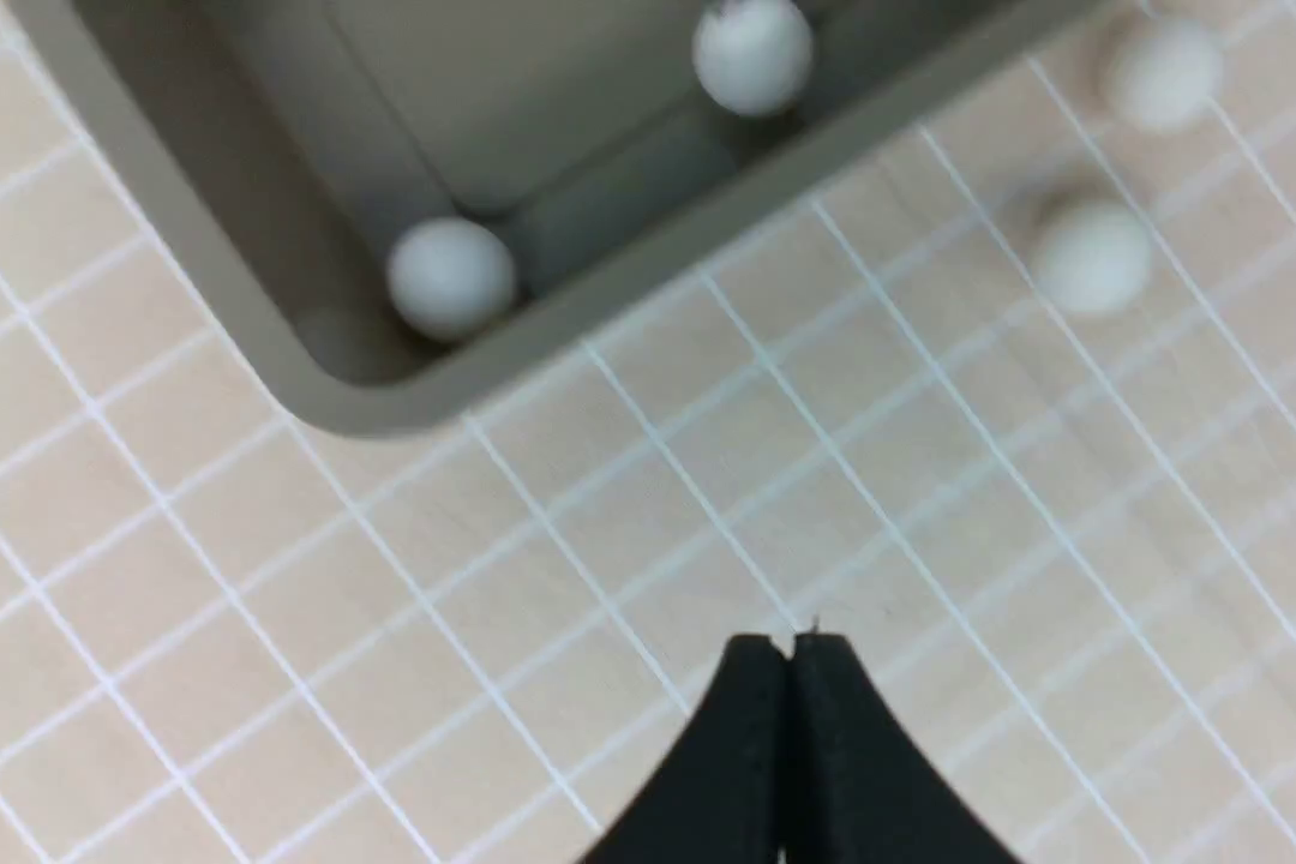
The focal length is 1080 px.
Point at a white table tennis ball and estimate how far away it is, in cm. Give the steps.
Location: (739, 85)
Opposite edges: (694, 58), (813, 58)
Size in the image = 813 - 694 = 119 px
True size ≈ 3.9 cm
Distance = focal length × true size / size in the image = 1080 × 3.9 / 119 = 35.4 cm
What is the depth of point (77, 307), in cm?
36.4
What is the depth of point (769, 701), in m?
0.098
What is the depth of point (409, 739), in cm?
36.3
